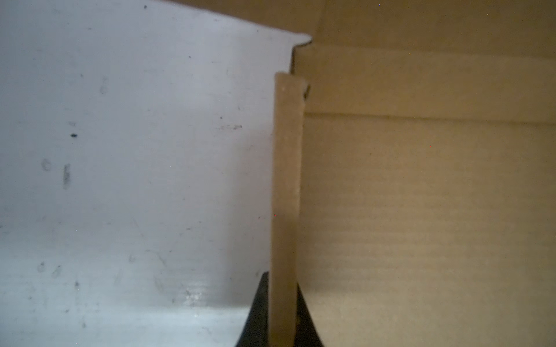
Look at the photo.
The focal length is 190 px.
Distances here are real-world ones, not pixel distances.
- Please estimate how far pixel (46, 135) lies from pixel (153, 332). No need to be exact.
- approx. 4 inches
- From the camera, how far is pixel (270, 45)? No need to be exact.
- approx. 4 inches
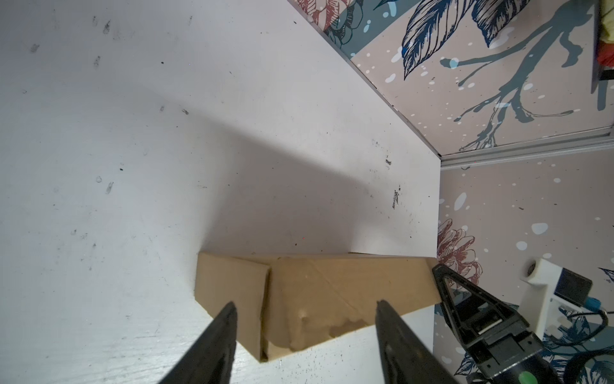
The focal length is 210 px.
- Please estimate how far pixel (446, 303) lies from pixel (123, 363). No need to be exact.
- approx. 14 inches
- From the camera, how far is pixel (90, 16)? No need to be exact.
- approx. 8 inches
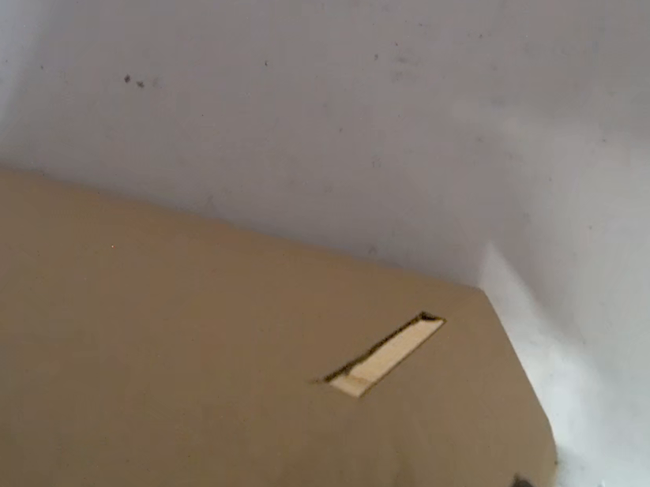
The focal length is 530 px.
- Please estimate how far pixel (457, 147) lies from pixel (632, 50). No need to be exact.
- approx. 3 inches
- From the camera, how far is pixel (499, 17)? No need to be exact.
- approx. 8 inches
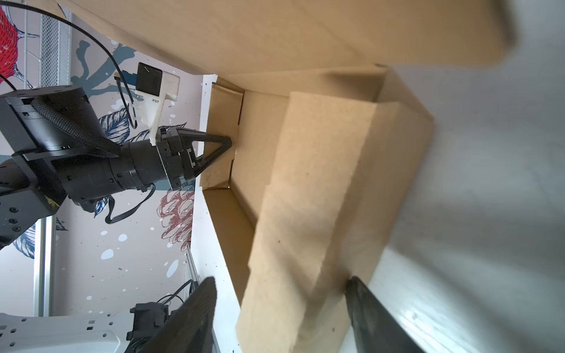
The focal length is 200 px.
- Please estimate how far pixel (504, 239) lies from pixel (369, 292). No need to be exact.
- approx. 2 inches
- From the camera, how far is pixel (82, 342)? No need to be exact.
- approx. 13 inches
